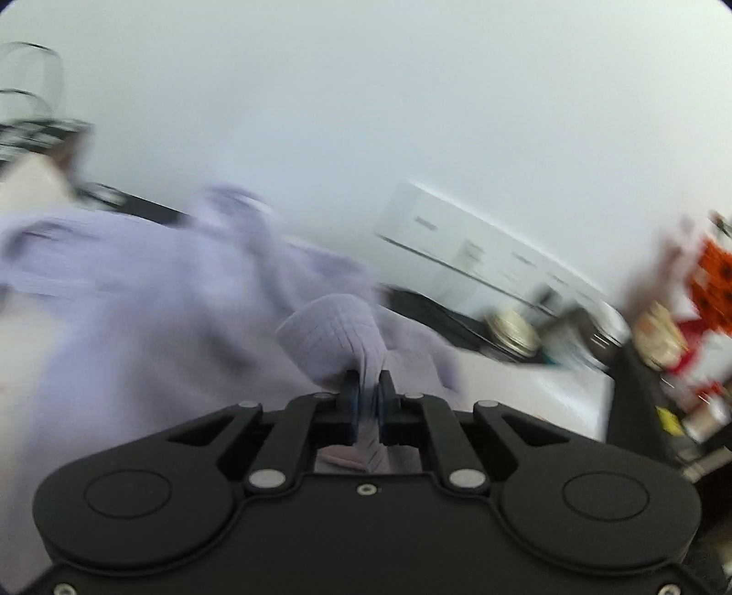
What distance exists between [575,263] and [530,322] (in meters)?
0.138

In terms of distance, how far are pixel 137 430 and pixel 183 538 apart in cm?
23.9

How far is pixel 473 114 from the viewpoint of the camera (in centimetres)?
34.7

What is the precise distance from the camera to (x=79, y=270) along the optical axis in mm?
259

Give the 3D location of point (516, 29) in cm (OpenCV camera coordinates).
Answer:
(17.2, -30.8, 26.6)

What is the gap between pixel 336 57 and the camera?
1.011 ft

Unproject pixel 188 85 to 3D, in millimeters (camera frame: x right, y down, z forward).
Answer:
(-220, -266, 317)

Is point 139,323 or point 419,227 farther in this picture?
point 419,227

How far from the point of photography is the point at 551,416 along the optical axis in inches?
17.55

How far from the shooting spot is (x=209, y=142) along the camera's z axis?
1.215ft

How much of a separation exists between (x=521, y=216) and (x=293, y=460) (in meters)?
0.462

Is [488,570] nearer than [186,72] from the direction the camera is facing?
Yes

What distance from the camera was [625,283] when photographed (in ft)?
1.649

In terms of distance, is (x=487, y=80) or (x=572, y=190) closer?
(x=487, y=80)

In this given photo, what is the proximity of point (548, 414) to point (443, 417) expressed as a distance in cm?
46.8

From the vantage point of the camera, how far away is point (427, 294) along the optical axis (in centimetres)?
53.1

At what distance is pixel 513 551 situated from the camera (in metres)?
0.041

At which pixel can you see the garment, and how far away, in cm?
(151, 293), 29.5 cm
